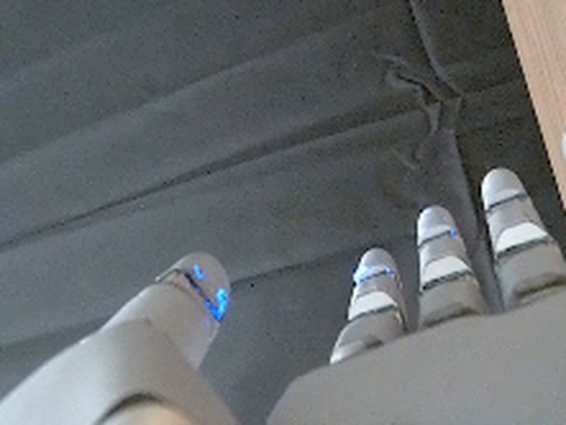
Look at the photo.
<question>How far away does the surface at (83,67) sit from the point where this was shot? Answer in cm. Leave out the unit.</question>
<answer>61.6</answer>
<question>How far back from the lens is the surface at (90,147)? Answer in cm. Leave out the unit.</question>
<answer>59.8</answer>
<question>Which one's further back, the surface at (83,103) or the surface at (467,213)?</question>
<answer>surface at (83,103)</answer>
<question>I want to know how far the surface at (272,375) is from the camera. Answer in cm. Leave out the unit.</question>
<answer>51.7</answer>
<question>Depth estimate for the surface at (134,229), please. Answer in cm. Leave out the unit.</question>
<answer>57.1</answer>
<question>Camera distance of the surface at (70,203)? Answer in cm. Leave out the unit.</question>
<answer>59.3</answer>
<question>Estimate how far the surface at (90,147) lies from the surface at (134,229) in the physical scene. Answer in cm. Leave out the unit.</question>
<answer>9.3</answer>
